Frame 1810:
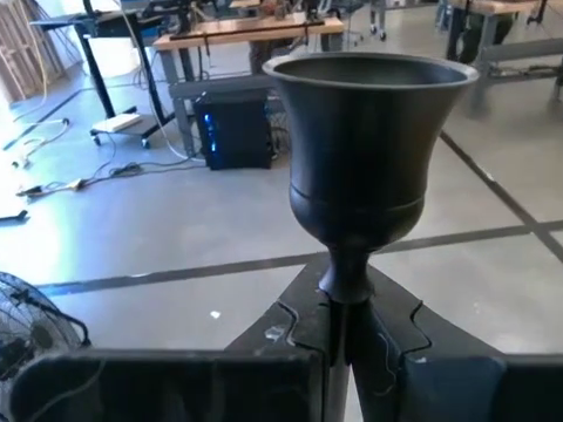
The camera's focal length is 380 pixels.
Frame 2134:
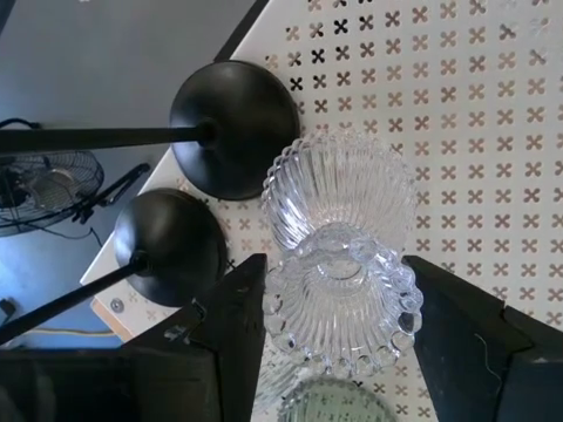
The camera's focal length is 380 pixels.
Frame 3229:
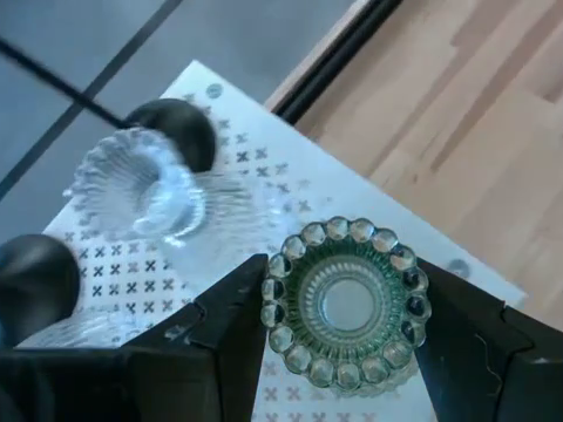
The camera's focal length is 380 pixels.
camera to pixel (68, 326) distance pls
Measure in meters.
0.22 metres.
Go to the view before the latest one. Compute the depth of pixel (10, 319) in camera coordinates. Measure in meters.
1.85 metres.
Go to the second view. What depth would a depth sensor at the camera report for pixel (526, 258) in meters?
0.16 metres.
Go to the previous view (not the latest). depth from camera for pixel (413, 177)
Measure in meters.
0.17 metres.
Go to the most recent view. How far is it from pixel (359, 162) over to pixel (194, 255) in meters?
0.21 metres.
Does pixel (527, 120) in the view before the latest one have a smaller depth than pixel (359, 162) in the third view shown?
Yes.
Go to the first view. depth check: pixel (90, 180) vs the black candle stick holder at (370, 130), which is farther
Pixel (90, 180).
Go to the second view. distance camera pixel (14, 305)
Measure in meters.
1.85 metres.
